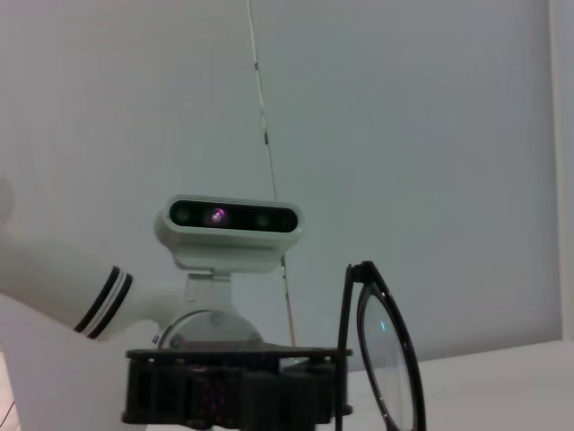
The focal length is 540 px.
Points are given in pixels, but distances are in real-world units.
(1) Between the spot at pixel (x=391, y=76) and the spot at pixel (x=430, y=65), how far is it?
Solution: About 5.6cm.
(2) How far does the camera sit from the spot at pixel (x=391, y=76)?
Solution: About 75.2cm.
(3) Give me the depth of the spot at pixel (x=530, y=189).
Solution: About 80.3cm.
